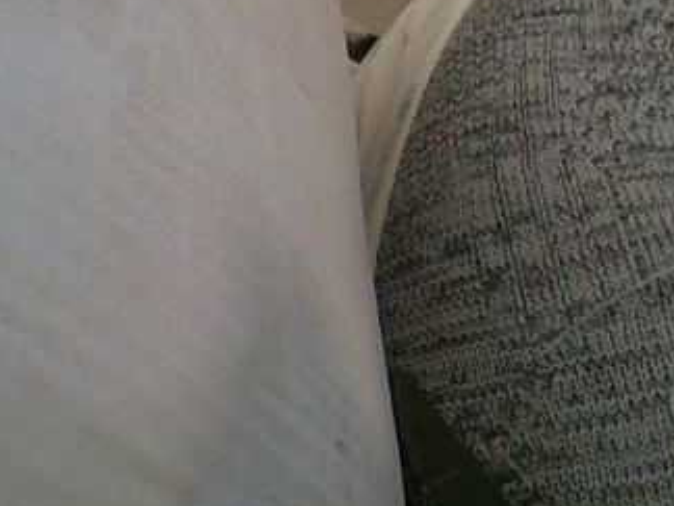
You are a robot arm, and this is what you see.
What distance is the grey sneaker at [627, 242] from the camera at? Roughly is fine.
~10 cm
does the point at [491, 42] exceed 5 cm in distance from the camera
True or false?
true
Please report the distance between the lens and the point at [148, 269]. Roughly is fine.
~6 cm
i need the depth for the point at [117, 80]
Roughly is fine.
~6 cm
